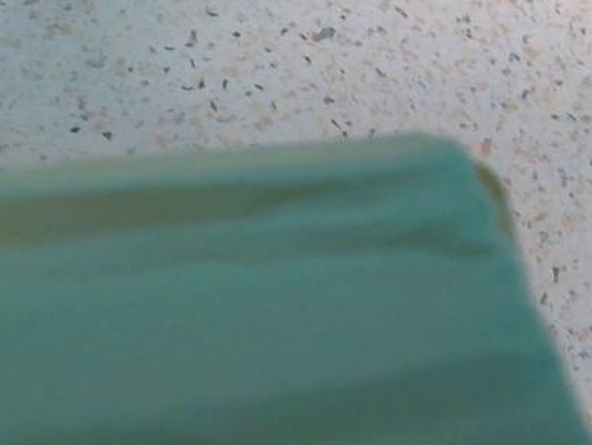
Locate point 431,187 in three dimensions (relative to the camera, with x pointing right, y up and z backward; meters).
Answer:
(0.039, 0.010, -0.163)

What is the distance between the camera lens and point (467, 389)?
0.462 ft

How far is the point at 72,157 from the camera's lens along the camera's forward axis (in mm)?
160

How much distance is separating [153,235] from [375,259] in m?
0.057

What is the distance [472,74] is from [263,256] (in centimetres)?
8.9

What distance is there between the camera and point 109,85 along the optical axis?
0.547 feet

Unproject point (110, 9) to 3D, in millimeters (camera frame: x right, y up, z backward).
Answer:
(-52, 60, -173)

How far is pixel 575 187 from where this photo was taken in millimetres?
170

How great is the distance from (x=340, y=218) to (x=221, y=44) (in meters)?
0.063

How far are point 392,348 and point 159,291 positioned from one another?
0.195 feet

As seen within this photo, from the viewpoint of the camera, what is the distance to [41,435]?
0.130 metres

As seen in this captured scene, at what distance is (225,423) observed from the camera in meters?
0.132

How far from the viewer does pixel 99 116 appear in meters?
0.164

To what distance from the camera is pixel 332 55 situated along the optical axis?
0.175 meters

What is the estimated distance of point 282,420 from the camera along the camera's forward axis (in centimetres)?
13.3

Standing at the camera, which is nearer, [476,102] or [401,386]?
[401,386]

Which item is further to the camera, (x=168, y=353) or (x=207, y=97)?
(x=207, y=97)

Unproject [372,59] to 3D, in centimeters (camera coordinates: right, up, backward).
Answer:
(2.3, 4.9, -17.6)

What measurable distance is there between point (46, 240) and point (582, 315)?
147mm

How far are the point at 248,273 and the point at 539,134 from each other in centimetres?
10.0

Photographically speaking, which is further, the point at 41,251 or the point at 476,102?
the point at 476,102
